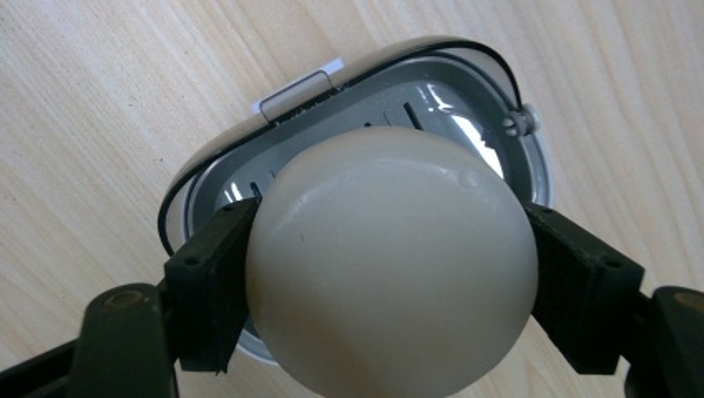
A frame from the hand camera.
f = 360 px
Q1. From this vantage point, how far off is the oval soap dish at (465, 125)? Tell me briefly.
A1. 14.4 cm.

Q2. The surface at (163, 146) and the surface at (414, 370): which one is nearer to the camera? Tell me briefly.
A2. the surface at (414, 370)

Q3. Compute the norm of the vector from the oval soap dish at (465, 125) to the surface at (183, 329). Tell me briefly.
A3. It comes to 12.1 cm.

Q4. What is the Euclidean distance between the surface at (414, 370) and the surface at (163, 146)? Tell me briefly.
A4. Roughly 13.8 cm.

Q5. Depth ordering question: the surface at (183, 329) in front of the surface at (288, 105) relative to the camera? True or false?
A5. true

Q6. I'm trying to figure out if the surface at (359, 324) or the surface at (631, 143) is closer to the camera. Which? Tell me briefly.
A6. The surface at (359, 324) is nearer.

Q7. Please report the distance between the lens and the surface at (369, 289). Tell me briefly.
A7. The surface at (369, 289) sits about 7.4 cm away.

